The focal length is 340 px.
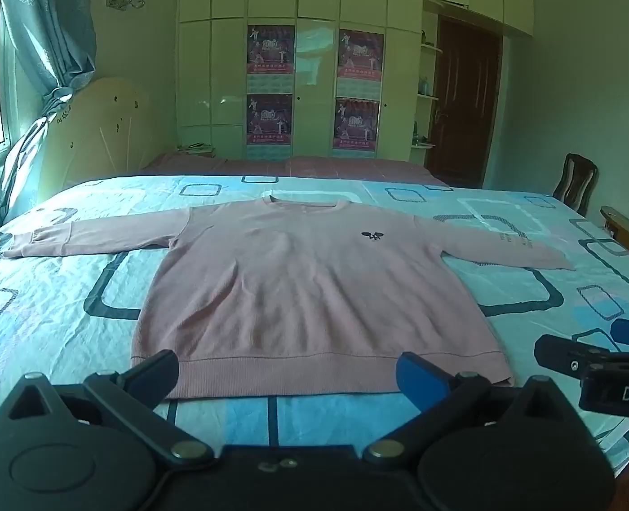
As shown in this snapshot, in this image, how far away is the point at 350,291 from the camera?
48.3 cm

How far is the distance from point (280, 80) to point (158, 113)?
104.8 cm

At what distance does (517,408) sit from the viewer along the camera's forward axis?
68mm

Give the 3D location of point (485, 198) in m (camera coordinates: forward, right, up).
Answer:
(0.984, 0.560, 0.190)

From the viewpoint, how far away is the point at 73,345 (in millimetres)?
324

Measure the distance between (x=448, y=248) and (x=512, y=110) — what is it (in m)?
3.491

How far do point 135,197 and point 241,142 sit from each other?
7.082 ft

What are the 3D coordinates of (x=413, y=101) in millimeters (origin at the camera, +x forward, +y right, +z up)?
(2724, 909, 1402)

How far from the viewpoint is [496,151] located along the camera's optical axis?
3411 mm

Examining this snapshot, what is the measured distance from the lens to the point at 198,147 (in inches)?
104.13

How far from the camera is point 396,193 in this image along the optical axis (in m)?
0.943

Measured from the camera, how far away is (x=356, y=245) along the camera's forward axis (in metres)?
0.620

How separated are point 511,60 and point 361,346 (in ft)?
13.318

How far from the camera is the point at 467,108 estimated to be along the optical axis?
319.5cm

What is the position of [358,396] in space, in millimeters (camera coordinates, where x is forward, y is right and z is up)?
(320, 47, -143)

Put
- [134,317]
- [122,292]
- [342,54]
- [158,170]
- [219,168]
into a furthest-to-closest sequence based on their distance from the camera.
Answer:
[342,54] → [219,168] → [158,170] → [122,292] → [134,317]

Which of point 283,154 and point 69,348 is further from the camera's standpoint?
point 283,154

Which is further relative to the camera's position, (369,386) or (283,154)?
(283,154)

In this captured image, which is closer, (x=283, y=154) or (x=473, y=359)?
(x=473, y=359)

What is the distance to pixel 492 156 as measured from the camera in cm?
345.6

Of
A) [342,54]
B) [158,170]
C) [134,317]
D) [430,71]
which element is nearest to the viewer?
[134,317]

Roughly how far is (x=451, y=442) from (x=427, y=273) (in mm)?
512

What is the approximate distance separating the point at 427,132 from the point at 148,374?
3.685 m
